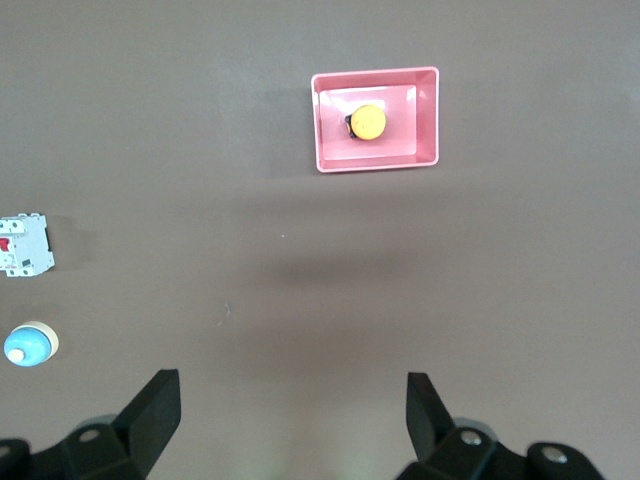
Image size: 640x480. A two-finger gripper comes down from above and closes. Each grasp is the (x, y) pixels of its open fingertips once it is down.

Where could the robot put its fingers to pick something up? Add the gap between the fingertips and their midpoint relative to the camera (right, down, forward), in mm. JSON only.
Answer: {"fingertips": [[358, 99], [373, 147]], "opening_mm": 58, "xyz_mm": [52, -140, 459]}

